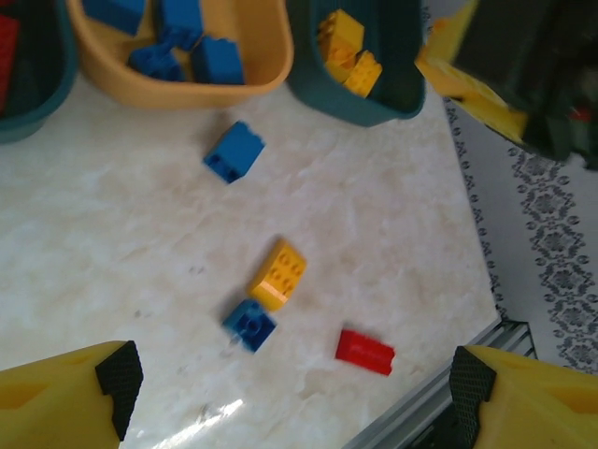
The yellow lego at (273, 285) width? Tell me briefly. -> Just about 3 centimetres.
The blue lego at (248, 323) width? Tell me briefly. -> Just about 4 centimetres.
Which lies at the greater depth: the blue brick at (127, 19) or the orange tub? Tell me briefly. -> The orange tub, I'd say.
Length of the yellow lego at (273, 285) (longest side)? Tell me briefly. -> Roughly 6 centimetres.
